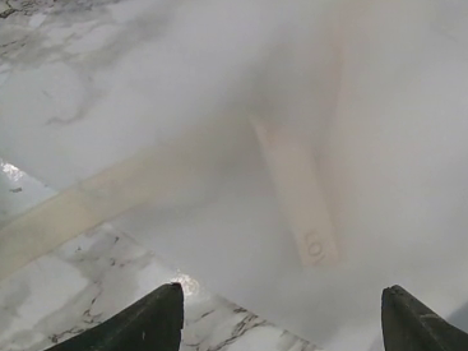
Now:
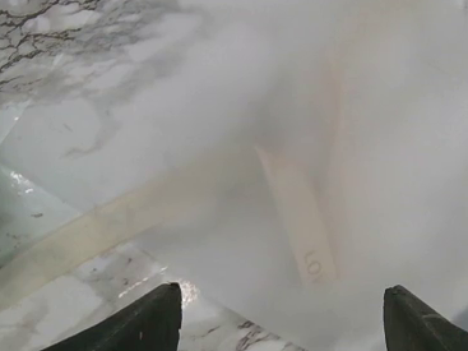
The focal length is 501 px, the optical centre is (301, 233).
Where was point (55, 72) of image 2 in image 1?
[32, 33]
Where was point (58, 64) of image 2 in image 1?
[34, 25]
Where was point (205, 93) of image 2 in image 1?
[196, 58]
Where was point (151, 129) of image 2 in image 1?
[137, 97]
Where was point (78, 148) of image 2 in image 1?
[58, 117]
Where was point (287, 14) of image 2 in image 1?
out of view
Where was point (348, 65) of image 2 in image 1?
[352, 28]
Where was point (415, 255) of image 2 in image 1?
[424, 236]
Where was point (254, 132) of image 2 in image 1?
[249, 100]
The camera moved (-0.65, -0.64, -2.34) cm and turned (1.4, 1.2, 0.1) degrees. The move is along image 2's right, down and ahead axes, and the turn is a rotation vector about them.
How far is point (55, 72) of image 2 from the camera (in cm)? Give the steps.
Same point in image 1: (32, 33)
Lens distortion: small
Corrected for the turn = (32, 33) rotated by (-1.4, -1.2, -0.1) degrees = (21, 45)
Disparity in x = 21 - 55 = -34 px
Pixels from centre = 21 - 301 = -280 px
Depth = (focal length · move right - pixels from centre · move ahead) / disparity = (501 · (-0.65) - (-280) · (-2.34)) / (-34) = (-325.65 - 655.2) / (-34) = -980.85 / (-34) = 28.8 cm
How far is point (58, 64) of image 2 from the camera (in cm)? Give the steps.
Same point in image 1: (34, 25)
Lens distortion: small
Corrected for the turn = (34, 25) rotated by (-1.4, -1.2, -0.1) degrees = (23, 37)
Disparity in x = 23 - 58 = -35 px
Pixels from centre = 23 - 301 = -278 px
Depth = (focal length · move right - pixels from centre · move ahead) / disparity = (501 · (-0.65) - (-278) · (-2.34)) / (-35) = (-325.65 - 650.52) / (-35) = -976.17 / (-35) = 27.9 cm
